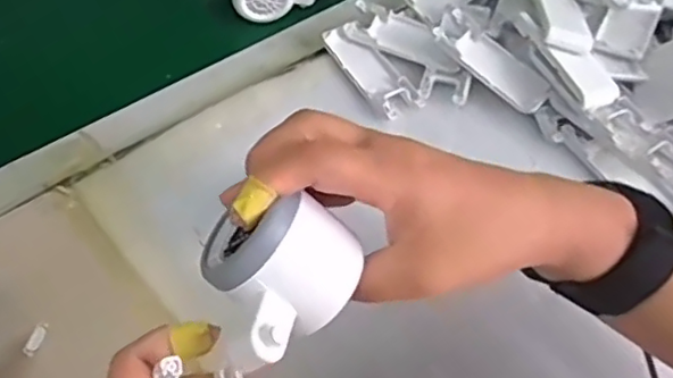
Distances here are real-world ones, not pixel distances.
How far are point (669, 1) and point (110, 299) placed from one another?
525 millimetres

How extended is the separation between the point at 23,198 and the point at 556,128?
0.42 meters

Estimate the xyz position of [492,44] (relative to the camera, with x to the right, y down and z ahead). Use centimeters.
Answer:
(13.0, -12.4, 59.7)

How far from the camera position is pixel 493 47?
23.49 inches

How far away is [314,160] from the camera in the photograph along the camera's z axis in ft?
0.94

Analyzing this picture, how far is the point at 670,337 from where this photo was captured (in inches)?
13.93

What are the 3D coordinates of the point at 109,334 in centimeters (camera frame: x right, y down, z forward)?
(-15.2, 9.7, 44.1)

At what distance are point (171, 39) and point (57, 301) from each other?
56.7 centimetres

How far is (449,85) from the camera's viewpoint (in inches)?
23.26

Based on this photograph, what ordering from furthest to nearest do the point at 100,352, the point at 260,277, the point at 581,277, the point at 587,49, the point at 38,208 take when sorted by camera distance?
1. the point at 587,49
2. the point at 38,208
3. the point at 100,352
4. the point at 581,277
5. the point at 260,277

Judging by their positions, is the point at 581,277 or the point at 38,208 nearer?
the point at 581,277

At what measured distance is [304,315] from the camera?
0.30 meters

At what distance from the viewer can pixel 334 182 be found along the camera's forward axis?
28.5cm

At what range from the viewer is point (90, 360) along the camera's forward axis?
428 millimetres

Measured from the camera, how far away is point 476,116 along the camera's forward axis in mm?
585

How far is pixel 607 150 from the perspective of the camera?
1.851 feet

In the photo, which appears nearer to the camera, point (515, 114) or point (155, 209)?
point (155, 209)

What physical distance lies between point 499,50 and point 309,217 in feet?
1.17

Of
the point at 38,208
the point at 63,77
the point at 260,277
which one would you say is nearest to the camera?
the point at 260,277

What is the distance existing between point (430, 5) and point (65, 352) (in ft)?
1.43

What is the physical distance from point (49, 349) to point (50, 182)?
0.435ft

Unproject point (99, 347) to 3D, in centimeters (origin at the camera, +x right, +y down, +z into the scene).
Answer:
(-15.6, 10.4, 43.4)

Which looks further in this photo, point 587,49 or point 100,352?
point 587,49
